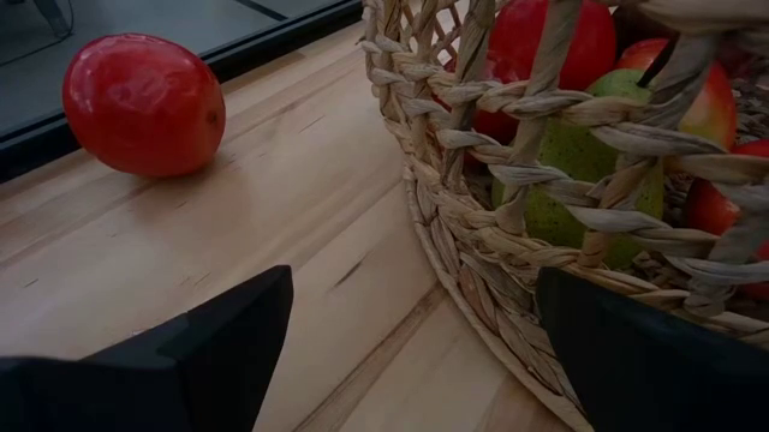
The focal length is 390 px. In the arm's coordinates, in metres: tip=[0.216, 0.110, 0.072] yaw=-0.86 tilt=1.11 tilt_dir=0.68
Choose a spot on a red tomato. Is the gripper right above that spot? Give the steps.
Red tomato: pixel (142, 91)
Where the gripper would land: (399, 398)
Offset right in the image ≈ -0.142 m
Offset up in the image ≈ 0.133 m
Image right, in the arm's axes = (cos(yaw), sin(yaw)) = (cos(-0.86), sin(-0.86)) = (0.652, -0.758)
Image up, in the arm's axes = (-sin(yaw), cos(yaw)) = (0.758, 0.652)
Move = offset right × image right + offset up × image up = -0.142 × (0.652, -0.758) + 0.133 × (0.758, 0.652) = (0.008, 0.194) m
New position = tip + move = (0.216, 0.110) + (0.008, 0.194) = (0.224, 0.304) m
Length of the move = √(0.008² + 0.194²) = 0.194 m
Lined up (within 0.02 m)? 0.194 ≥ 0.02, so no
